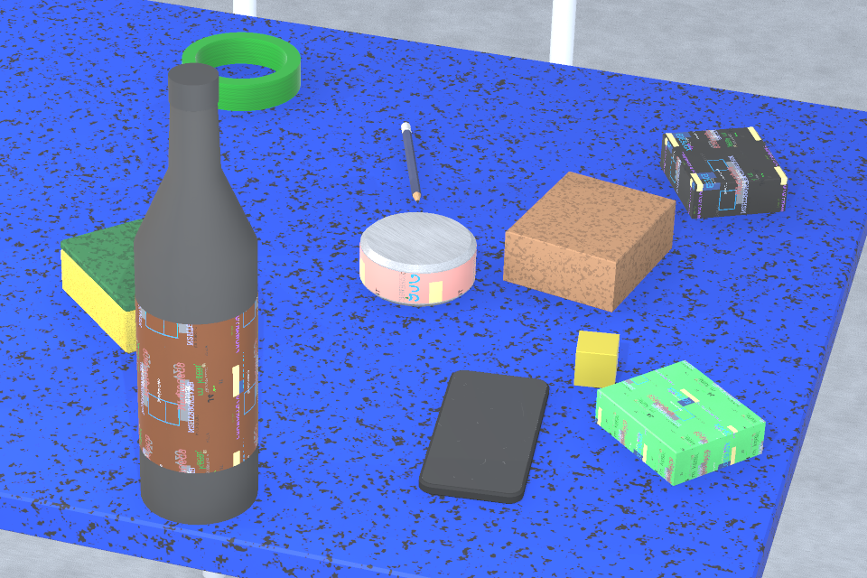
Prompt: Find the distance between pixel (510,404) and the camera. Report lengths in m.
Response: 1.86 m

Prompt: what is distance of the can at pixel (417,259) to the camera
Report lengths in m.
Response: 1.97 m

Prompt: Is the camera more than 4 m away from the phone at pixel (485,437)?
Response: no

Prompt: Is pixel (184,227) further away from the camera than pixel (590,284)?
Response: no

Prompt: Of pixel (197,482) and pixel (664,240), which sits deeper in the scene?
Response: pixel (664,240)

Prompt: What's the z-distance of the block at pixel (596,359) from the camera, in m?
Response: 1.89 m

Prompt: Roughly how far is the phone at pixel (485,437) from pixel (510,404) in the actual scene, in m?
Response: 0.04 m

